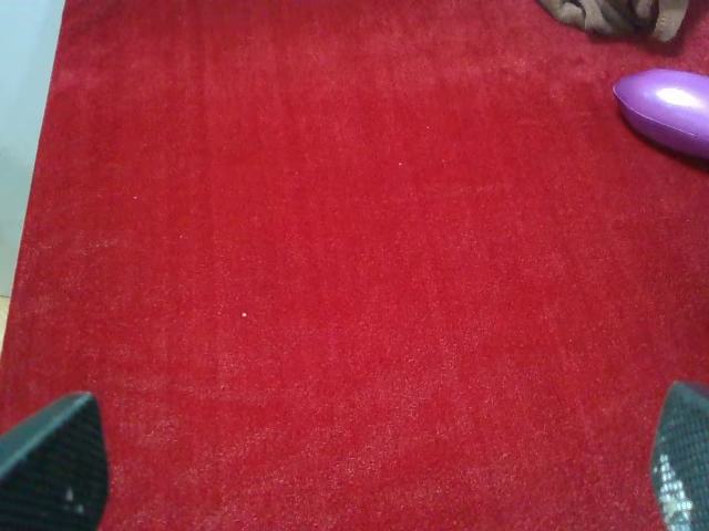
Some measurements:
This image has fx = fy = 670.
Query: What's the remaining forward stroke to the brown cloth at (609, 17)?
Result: Still 40.9 centimetres.
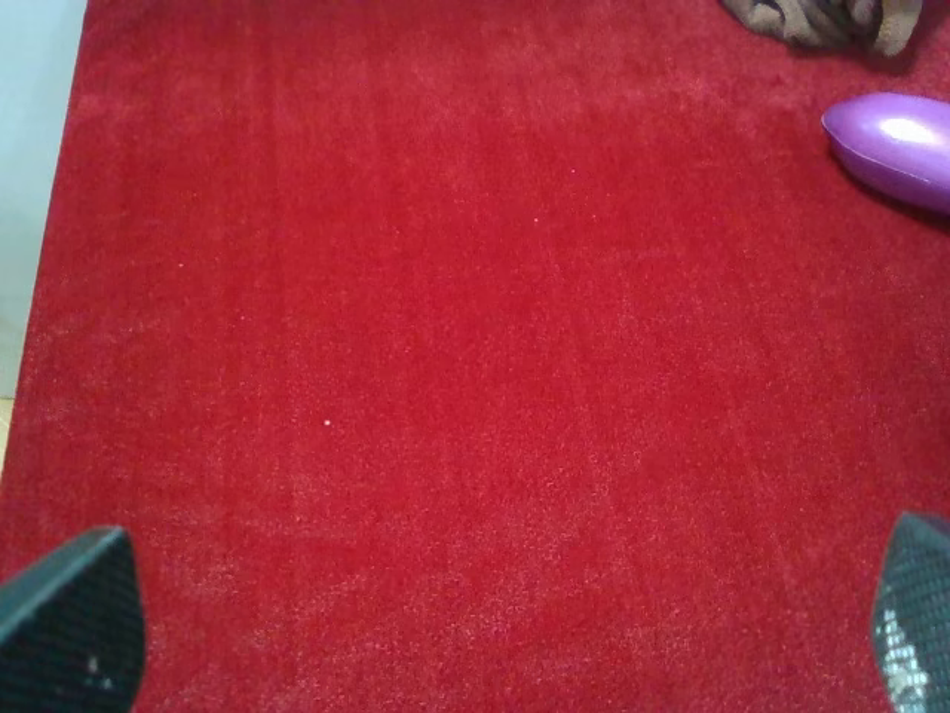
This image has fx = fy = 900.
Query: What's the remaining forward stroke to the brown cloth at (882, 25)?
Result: Still 39.1 centimetres.
